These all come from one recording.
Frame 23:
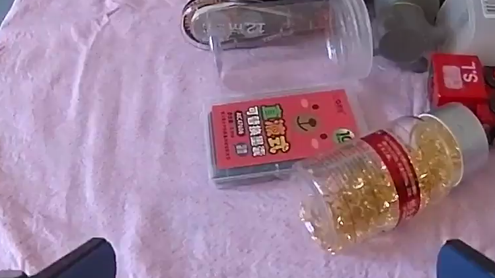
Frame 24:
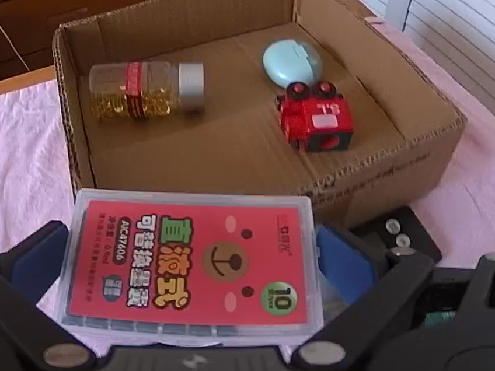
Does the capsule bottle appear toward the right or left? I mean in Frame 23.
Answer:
right
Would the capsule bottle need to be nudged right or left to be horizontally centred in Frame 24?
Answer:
right
